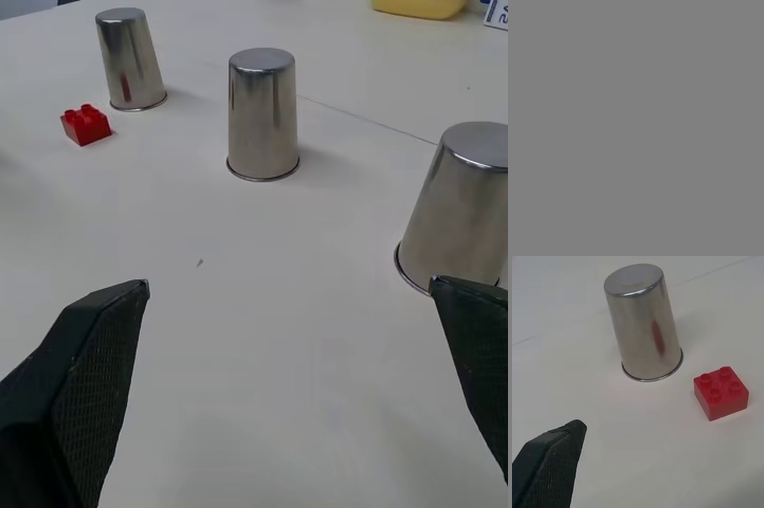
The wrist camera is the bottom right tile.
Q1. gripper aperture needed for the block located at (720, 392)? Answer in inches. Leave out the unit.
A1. 1.4

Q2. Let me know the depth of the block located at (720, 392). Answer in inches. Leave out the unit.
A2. 7.8

